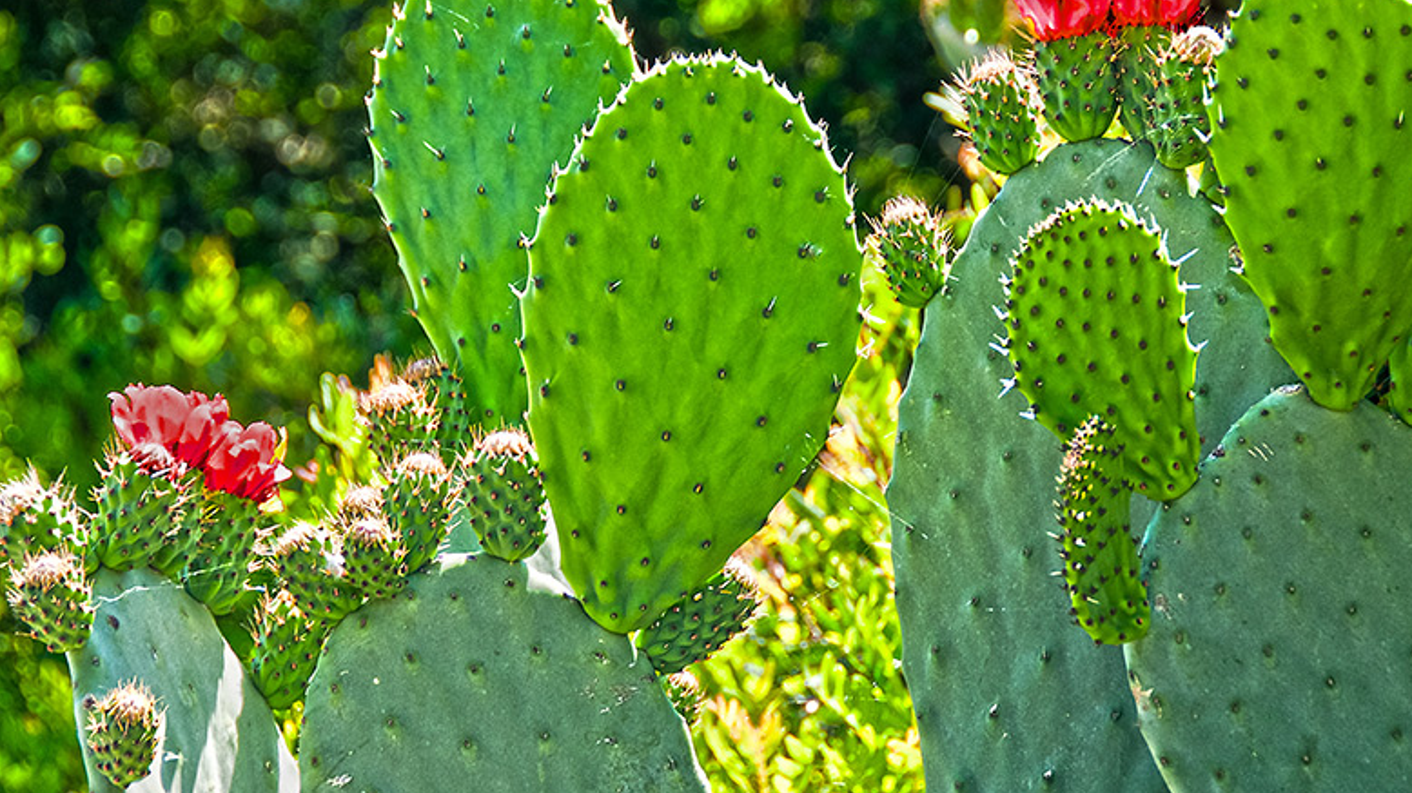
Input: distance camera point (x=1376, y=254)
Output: 1.32 metres
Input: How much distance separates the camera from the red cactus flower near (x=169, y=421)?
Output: 1.42 metres
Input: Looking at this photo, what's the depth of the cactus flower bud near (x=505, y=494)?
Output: 1.35 metres
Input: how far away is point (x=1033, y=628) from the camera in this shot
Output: 1.44 metres
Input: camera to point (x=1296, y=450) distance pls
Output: 1.36 metres
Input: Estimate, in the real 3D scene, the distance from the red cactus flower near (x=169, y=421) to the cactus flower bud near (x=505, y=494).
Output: 0.20 metres
